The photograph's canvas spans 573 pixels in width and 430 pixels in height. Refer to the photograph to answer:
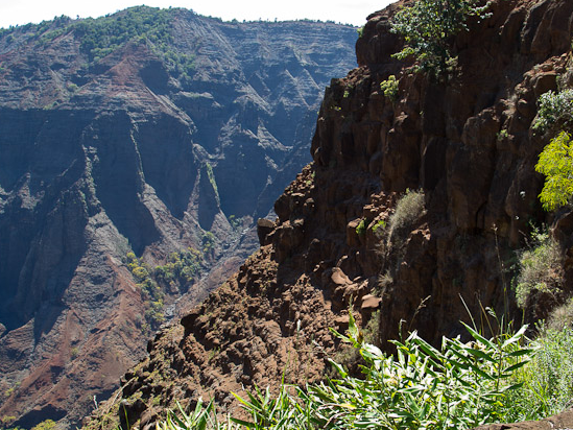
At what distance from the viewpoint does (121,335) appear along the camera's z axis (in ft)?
242

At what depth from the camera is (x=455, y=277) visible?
11845 millimetres

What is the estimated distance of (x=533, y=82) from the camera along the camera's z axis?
11133 millimetres

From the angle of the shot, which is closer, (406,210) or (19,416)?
(406,210)

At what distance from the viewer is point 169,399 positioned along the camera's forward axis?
57.5 feet

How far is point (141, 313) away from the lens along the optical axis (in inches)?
3148

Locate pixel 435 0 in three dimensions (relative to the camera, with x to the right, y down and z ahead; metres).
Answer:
(3.43, -4.89, 13.82)

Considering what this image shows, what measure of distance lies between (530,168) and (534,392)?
25.1 feet

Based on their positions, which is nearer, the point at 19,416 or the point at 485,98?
the point at 485,98

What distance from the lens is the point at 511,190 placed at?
1061 centimetres

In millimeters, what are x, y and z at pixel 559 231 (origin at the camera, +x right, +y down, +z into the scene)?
(4172, 250, 8889)

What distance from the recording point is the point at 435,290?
12312 mm

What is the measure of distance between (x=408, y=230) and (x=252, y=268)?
822 centimetres

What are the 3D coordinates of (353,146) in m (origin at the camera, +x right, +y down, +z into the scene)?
(2.14, -2.15, 19.00)

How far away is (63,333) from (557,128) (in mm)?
76257

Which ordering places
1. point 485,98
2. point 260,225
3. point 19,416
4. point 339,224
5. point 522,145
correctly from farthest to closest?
point 19,416 → point 260,225 → point 339,224 → point 485,98 → point 522,145

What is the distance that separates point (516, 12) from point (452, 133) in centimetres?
281

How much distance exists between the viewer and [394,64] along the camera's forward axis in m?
17.9

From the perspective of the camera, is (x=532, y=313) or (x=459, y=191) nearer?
(x=532, y=313)

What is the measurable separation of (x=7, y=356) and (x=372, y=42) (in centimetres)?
7263

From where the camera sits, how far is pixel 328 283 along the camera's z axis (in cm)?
1679

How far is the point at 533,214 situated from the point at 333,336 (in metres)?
6.31

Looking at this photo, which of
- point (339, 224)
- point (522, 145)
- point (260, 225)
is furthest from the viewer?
point (260, 225)
